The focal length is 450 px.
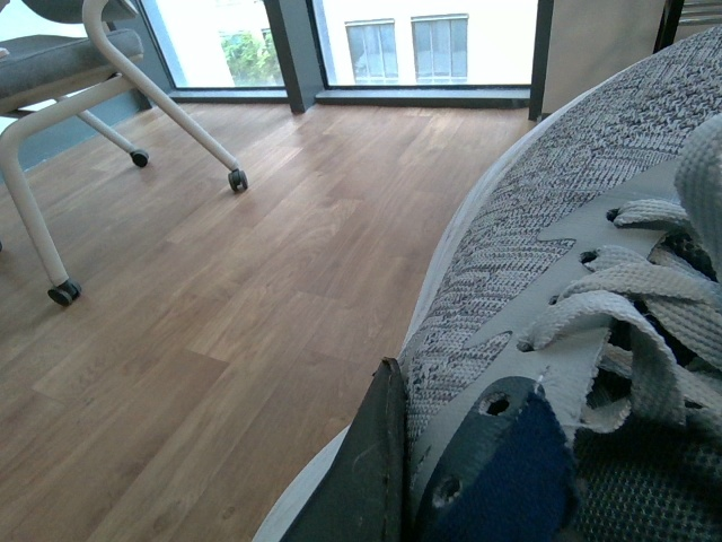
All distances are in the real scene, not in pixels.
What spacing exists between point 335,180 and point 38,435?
89.8cm

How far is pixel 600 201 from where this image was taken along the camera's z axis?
10.7 centimetres

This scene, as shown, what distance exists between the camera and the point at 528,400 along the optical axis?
70mm

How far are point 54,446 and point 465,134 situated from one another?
1264 millimetres

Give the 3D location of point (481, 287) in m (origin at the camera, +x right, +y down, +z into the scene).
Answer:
(0.027, 0.002, 0.100)

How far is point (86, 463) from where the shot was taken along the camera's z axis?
0.69m

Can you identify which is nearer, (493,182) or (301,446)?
(493,182)

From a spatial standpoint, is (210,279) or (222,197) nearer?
(210,279)

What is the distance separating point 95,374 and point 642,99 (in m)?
0.94

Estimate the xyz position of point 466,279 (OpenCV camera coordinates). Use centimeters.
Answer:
(2.5, 0.1, 10.7)

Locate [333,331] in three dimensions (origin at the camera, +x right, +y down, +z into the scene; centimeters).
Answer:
(-4.9, 10.0, 82.2)

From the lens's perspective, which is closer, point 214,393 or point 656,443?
point 656,443

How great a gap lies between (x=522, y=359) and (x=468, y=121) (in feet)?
4.92

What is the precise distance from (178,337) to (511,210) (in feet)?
2.84

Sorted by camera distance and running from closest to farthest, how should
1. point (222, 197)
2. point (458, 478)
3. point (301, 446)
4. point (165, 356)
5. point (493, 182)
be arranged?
point (458, 478) < point (493, 182) < point (301, 446) < point (165, 356) < point (222, 197)

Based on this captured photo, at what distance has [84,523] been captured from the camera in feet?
2.04

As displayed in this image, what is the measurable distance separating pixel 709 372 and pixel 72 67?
3.929 feet

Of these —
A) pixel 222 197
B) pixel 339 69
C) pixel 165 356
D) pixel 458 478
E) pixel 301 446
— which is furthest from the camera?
pixel 339 69

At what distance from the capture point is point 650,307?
3.14 inches

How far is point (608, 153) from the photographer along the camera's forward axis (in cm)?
11.9

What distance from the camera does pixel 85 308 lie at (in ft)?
3.33

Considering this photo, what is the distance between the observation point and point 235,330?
2.842 ft

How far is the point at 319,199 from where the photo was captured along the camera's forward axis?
1217mm
